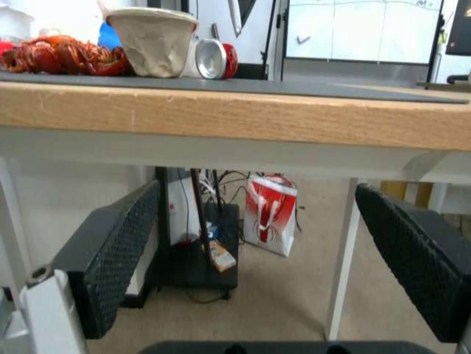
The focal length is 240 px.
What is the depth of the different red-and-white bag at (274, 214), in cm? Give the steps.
Actual span ≈ 29.4 cm
Edge pixels: (245, 212), (295, 216)
Apparent span = √((295 - 245)² + (216 - 212)²) = 50 px
Depth = focal length · actual span / apparent span = 240 · 29.4 / 50 = 141.1 cm
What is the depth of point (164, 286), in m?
1.164
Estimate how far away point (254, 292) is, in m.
1.162
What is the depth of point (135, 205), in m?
0.091
